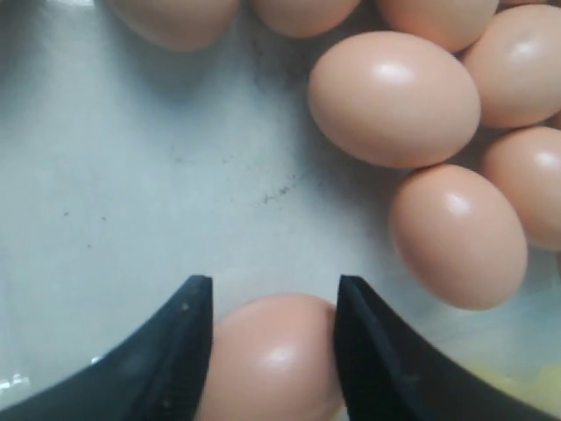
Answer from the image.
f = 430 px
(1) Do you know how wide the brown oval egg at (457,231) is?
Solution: About 51 mm.
